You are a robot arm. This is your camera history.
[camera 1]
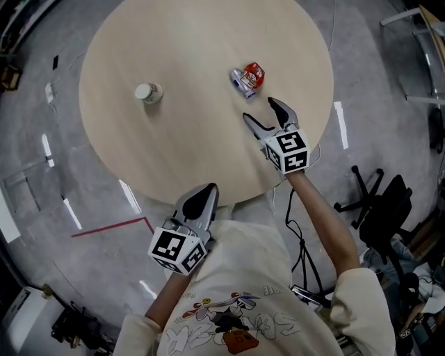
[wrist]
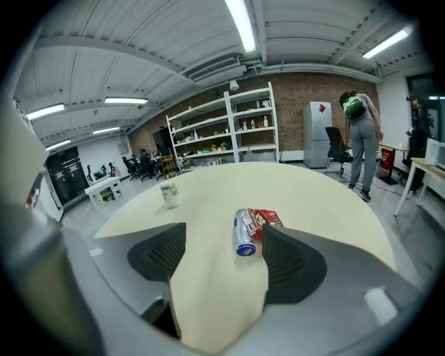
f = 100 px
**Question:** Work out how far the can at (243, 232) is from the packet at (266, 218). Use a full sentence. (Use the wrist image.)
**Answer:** The estimated distance from the packet at (266, 218) to the can at (243, 232) is 0.06 m.

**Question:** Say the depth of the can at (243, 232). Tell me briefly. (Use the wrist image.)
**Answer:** The can at (243, 232) sits 0.18 m from the camera.

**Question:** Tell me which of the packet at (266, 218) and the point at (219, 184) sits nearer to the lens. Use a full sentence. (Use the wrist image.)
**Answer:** Between the point at (219, 184) and the packet at (266, 218), the nearer to the camera turns out to be the packet at (266, 218).

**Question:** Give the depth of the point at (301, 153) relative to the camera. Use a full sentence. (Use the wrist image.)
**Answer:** The distance from the camera to the point at (301, 153) is 2.48 m.

